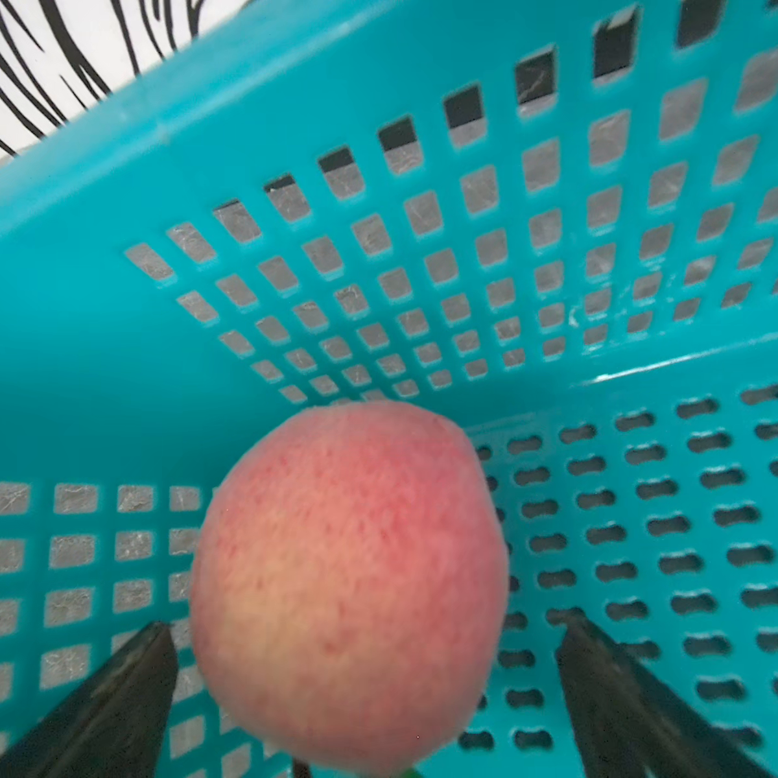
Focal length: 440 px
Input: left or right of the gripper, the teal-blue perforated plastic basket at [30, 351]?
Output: left
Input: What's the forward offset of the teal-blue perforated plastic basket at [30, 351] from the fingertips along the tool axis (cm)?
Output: 2.0
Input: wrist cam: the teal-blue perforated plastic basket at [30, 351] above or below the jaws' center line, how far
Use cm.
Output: 5.5 up
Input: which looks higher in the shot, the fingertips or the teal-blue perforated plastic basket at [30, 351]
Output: the teal-blue perforated plastic basket at [30, 351]
